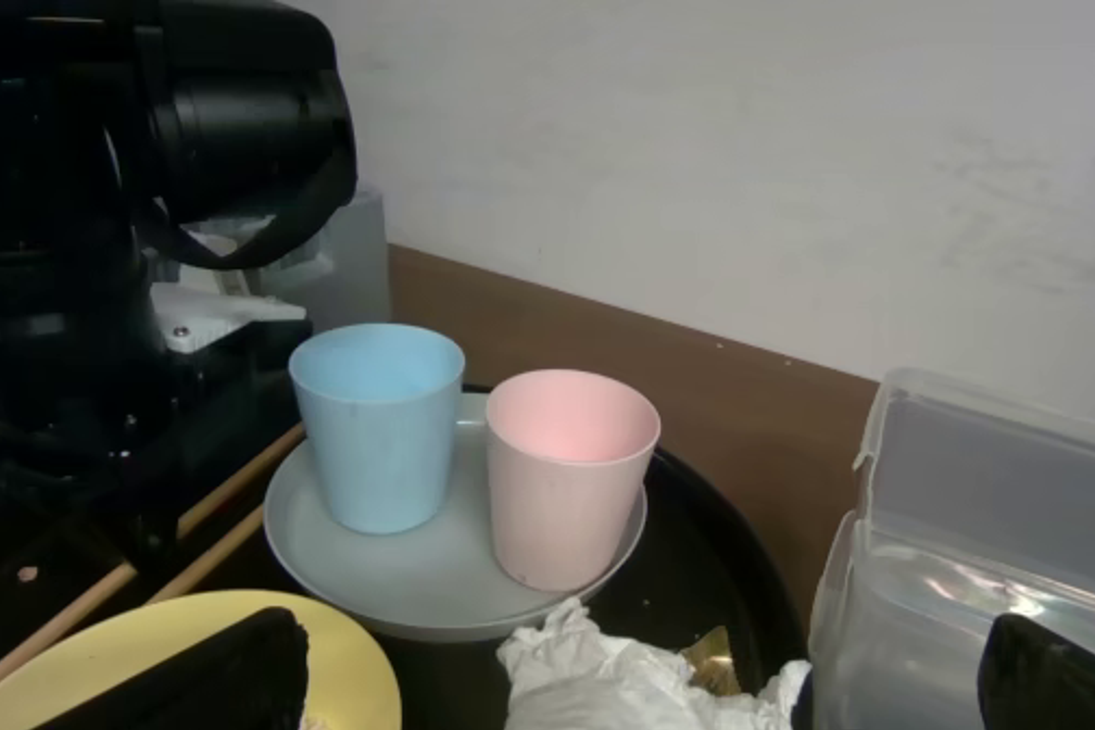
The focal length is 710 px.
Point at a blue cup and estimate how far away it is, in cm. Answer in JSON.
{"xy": [376, 370], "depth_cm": 35.3}
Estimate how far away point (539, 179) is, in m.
0.649
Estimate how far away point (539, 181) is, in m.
0.650
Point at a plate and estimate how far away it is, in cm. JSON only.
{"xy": [420, 583], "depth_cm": 32.7}
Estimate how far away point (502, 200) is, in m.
0.672
